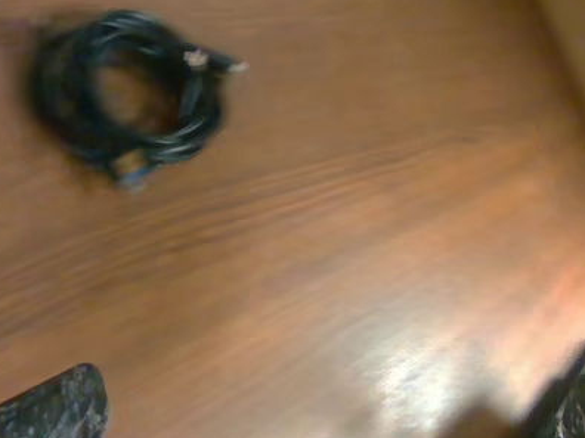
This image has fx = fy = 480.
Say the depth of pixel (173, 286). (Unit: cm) 34.7cm
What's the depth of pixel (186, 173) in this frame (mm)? 378mm
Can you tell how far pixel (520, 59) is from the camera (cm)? 73.2cm
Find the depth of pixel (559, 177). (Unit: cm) 69.5cm
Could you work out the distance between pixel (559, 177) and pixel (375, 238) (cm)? 41.1cm
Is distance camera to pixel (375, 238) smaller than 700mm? yes
